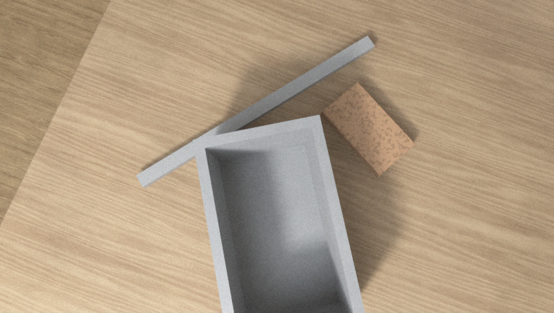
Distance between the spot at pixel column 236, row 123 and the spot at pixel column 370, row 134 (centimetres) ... 11.1cm
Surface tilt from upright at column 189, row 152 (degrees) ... 90°
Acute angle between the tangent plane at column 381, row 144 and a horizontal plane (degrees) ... 0°
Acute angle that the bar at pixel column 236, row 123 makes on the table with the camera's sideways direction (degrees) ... 32°
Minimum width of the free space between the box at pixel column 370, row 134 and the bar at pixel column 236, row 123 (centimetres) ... 2.0cm
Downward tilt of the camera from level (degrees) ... 81°
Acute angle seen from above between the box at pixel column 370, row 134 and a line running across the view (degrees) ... 50°
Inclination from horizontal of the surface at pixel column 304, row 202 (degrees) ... 0°
